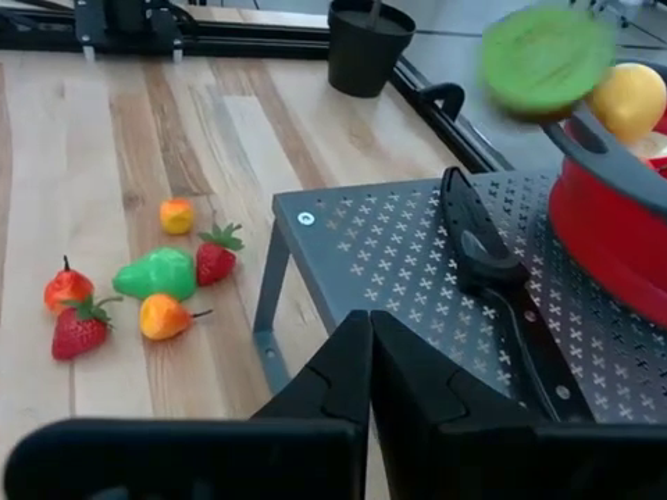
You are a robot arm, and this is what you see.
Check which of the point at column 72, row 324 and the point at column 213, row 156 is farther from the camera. The point at column 213, row 156
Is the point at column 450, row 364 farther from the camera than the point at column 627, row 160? No
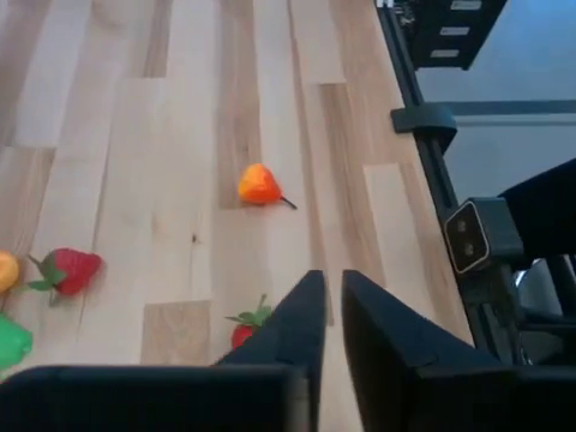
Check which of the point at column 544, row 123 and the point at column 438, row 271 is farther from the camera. The point at column 544, row 123
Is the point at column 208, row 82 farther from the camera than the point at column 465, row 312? Yes
